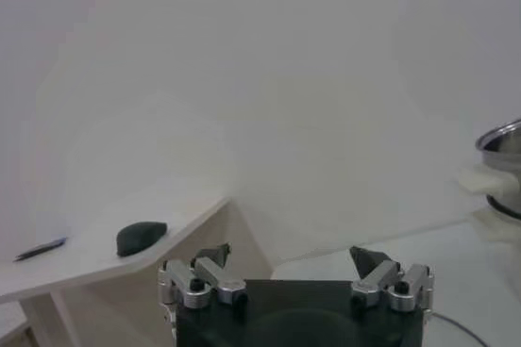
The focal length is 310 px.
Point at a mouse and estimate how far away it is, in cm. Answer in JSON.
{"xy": [142, 234], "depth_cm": 50.0}
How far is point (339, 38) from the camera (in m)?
0.63
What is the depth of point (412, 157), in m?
0.66
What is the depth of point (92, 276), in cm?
46.9
